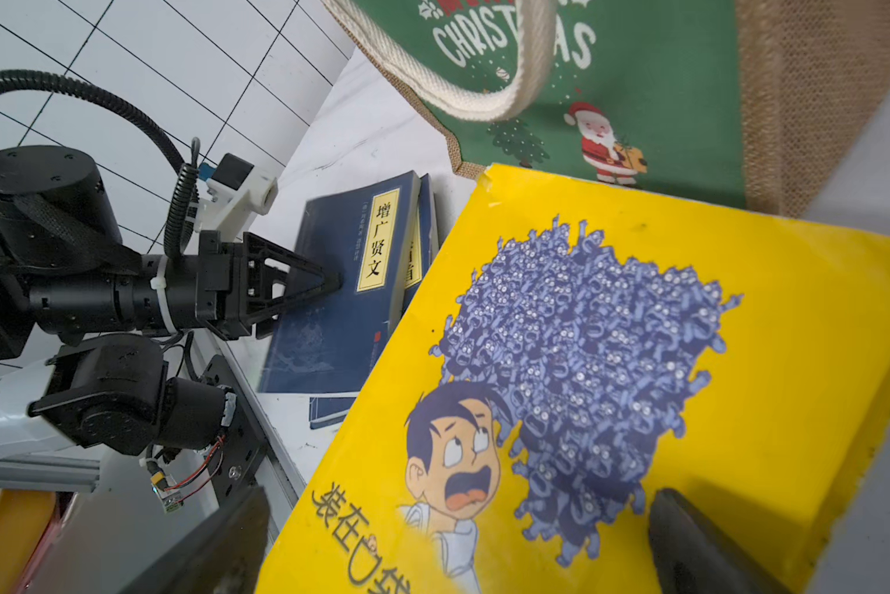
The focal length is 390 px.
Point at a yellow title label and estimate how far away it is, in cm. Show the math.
Position in the image: (382, 215)
Endpoints: (370, 289), (387, 191)
Size in pixels = √((387 − 370)² + (289 − 191)²) = 99 px
Physical size ≈ 8.8 cm
Distance = focal length × physical size / size in pixels = 390 × 8.8 / 99 = 34.7 cm
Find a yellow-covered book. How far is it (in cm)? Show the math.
Position in the image: (631, 343)
Endpoints: (359, 396), (855, 488)
Size in pixels = √((855 − 359)² + (488 − 396)²) = 504 px
Physical size ≈ 15.9 cm
Distance = focal length × physical size / size in pixels = 390 × 15.9 / 504 = 12.3 cm
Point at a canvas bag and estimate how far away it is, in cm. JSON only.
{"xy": [693, 69], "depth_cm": 14.0}
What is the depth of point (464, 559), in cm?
11.8
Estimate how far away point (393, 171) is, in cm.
42.3
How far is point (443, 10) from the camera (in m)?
0.187
